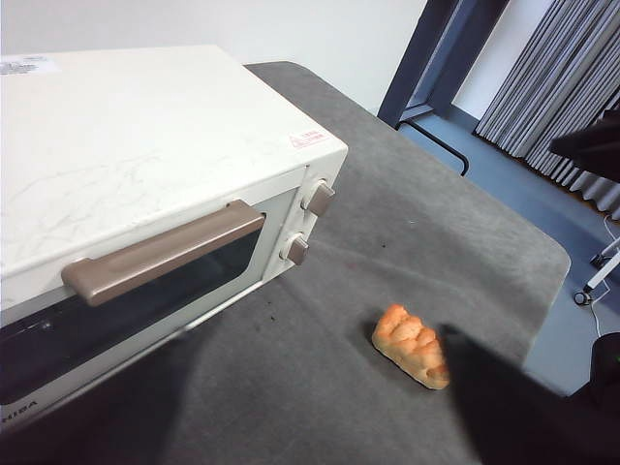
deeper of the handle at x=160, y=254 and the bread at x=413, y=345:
the bread
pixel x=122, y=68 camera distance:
38.9 cm
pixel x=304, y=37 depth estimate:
107.6 cm
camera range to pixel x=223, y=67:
45.9 cm
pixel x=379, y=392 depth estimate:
48.3 cm
